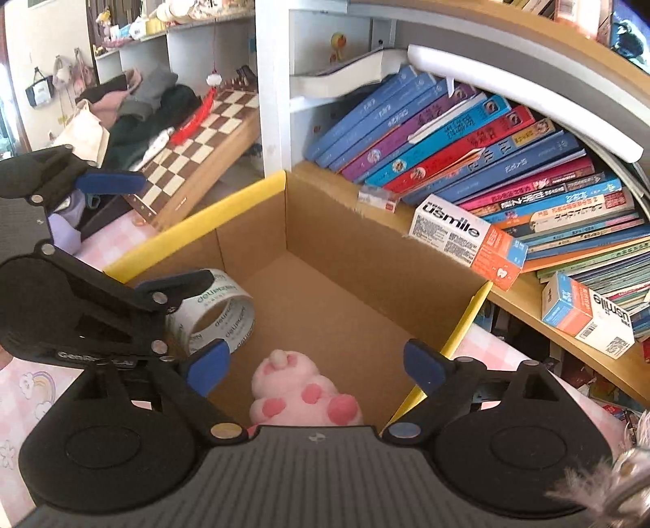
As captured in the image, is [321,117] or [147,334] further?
[321,117]

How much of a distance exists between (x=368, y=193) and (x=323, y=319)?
184mm

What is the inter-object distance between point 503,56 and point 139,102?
0.624 metres

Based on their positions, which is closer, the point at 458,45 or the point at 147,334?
the point at 147,334

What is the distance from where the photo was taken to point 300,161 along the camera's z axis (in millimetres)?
476

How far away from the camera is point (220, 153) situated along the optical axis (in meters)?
0.407

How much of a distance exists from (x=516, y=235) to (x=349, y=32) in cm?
41.4

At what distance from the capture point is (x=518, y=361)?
283mm

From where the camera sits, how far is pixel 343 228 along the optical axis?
297 millimetres

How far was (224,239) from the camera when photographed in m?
0.297

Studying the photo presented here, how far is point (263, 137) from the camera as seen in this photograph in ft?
1.282

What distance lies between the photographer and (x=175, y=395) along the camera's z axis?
0.067m

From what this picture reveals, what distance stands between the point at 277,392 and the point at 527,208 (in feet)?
1.071

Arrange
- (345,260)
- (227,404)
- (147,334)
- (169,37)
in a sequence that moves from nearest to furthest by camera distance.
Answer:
(147,334) → (227,404) → (345,260) → (169,37)

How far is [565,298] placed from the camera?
245 mm

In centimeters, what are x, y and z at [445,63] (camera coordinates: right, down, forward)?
(9.2, -14.6, 16.3)

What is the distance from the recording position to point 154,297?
0.424 feet

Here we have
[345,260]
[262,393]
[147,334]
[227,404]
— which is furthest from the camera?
[345,260]

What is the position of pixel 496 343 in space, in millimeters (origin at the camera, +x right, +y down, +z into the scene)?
(211, 85, 301)

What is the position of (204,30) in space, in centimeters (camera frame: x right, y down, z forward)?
(-26.7, -57.9, 52.3)

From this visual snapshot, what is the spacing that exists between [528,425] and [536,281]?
0.357 metres

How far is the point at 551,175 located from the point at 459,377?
0.302 meters

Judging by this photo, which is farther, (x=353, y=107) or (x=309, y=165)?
(x=309, y=165)
